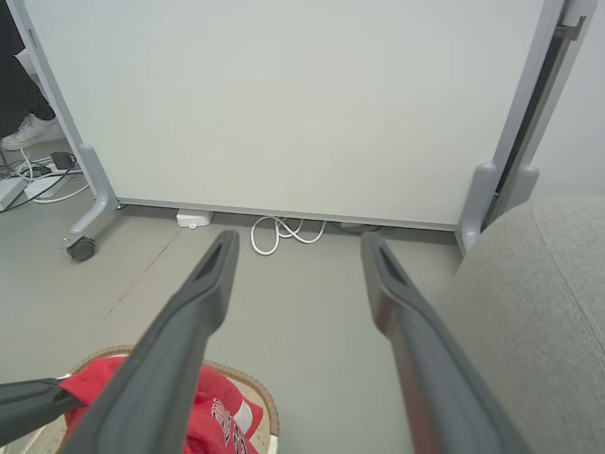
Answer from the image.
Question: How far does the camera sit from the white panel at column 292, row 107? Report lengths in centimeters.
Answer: about 62.8cm

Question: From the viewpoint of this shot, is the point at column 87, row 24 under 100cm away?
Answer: yes

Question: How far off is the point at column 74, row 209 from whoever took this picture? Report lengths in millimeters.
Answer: about 982mm

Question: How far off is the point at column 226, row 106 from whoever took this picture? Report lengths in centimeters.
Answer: about 65.2cm

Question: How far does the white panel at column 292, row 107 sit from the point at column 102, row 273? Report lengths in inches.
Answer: about 23.9in

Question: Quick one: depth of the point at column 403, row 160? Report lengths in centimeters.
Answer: about 65.6cm

